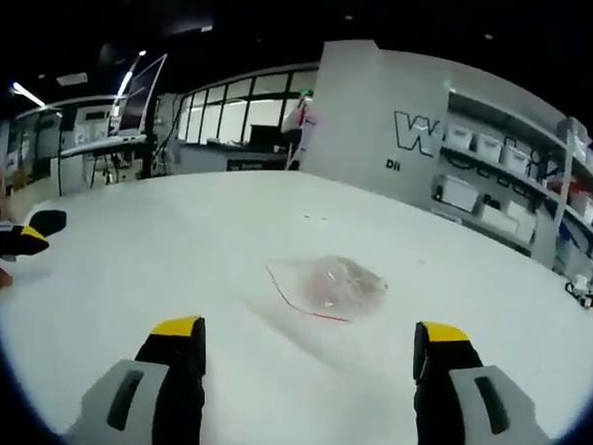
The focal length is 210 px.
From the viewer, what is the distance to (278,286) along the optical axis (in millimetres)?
207

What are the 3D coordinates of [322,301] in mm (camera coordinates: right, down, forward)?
(25, 78, 195)

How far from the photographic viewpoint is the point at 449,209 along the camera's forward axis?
176.0 cm

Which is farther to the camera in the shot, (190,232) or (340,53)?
(340,53)

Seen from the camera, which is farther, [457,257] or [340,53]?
[340,53]

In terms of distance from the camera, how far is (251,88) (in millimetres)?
3866

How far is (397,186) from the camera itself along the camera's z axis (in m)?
2.372

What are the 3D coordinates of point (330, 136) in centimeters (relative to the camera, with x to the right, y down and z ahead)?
(43.7, -113.6, 257.8)

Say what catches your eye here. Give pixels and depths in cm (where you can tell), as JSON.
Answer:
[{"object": "white table", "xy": [173, 237], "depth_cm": 25.4}, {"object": "clear resealable bag", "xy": [327, 285]}, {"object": "person", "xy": [300, 117], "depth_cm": 242.6}]

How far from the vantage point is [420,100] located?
1.950 metres

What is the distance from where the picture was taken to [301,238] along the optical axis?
32.4 cm

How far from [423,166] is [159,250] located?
105.07 inches

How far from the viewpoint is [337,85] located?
2.349 m

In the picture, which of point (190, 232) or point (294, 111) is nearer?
point (190, 232)

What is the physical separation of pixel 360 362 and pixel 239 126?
4849mm

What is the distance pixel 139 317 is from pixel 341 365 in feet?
0.543

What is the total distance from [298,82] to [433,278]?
4101mm

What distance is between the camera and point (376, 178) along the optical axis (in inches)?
97.97
